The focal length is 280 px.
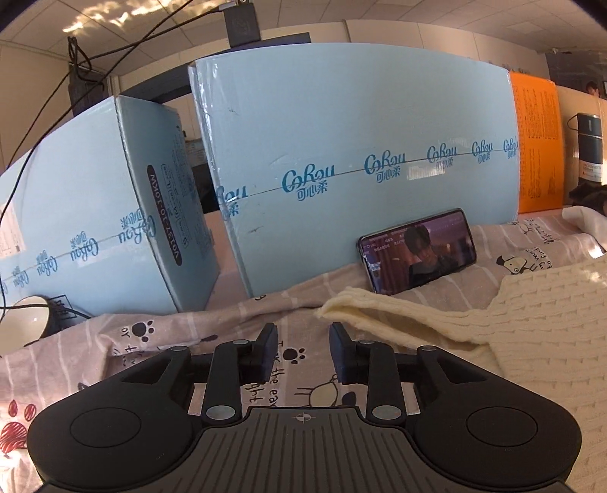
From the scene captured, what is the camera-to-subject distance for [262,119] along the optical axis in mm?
225

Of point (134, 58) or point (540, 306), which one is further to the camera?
point (134, 58)

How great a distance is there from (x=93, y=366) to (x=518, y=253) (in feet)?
1.49

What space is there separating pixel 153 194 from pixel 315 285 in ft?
0.63

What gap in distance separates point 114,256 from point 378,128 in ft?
1.00

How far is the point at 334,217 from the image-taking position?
0.906 ft

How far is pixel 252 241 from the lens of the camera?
0.26 m

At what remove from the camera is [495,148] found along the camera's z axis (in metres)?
0.32

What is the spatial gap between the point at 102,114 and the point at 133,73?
13.971 feet

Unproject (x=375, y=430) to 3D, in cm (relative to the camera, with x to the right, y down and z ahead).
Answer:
(1.5, 3.7, 5.2)

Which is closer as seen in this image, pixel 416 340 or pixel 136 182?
pixel 416 340

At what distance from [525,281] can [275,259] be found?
255mm

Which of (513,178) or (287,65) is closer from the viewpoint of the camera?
(287,65)

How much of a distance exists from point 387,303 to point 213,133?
204 millimetres

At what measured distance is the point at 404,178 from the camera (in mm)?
286

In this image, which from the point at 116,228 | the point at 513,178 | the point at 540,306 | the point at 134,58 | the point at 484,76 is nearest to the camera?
the point at 540,306

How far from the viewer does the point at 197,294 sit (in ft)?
1.08

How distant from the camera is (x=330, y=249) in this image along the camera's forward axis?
0.939 ft

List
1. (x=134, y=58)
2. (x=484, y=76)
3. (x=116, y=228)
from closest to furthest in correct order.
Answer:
(x=116, y=228)
(x=484, y=76)
(x=134, y=58)

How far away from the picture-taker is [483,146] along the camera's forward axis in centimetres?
31.0

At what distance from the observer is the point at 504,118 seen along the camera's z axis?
1.015 feet

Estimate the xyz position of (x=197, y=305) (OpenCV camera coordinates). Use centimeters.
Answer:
(-13.0, 5.4, 32.1)

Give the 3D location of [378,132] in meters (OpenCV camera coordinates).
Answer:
(0.075, -0.131, 0.261)
